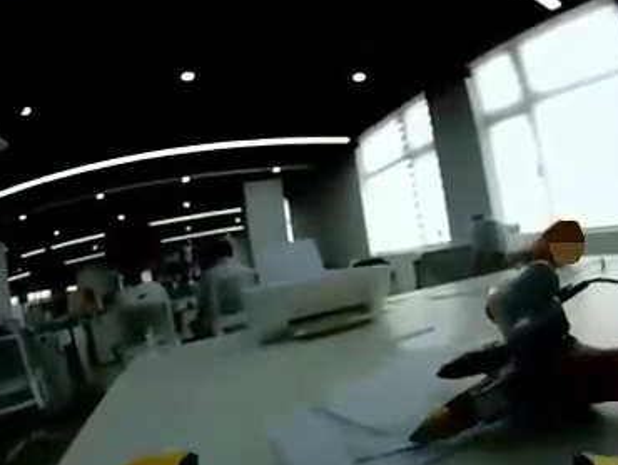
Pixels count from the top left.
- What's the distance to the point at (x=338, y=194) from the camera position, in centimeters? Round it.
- 573 cm
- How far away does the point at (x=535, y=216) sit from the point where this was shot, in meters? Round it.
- 2.46 m
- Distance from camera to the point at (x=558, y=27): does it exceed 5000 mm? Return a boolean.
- false
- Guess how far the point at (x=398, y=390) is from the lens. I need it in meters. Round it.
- 0.41 m
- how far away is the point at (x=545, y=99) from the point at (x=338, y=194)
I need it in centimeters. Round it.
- 380 cm
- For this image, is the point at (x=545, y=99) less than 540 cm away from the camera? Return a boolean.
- true
